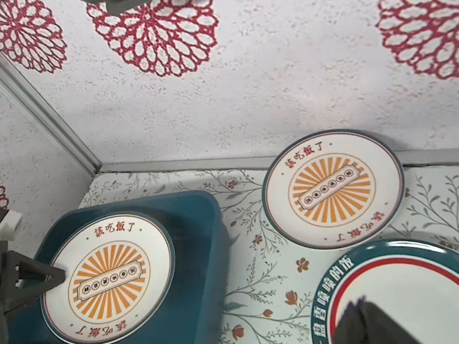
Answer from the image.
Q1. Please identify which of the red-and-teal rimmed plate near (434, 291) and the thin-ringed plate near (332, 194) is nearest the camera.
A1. The red-and-teal rimmed plate

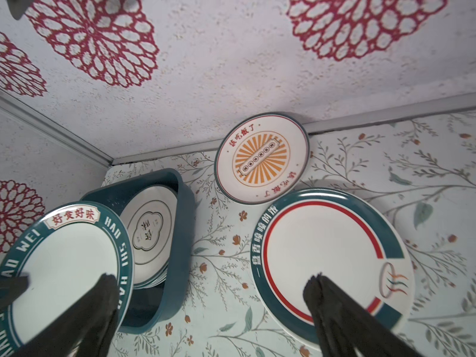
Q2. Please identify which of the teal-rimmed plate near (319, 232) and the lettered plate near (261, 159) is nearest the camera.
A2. The teal-rimmed plate

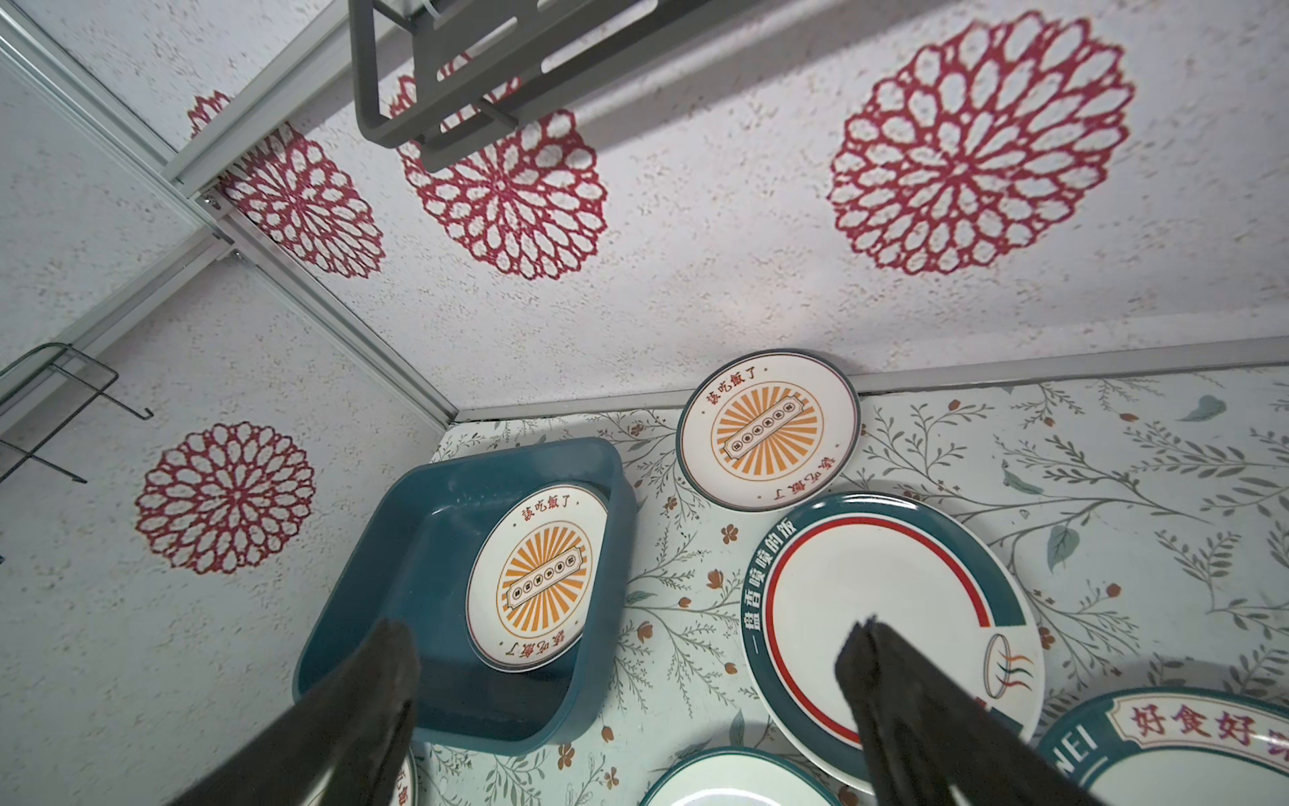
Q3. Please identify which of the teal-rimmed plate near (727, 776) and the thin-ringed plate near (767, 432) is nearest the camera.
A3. The teal-rimmed plate

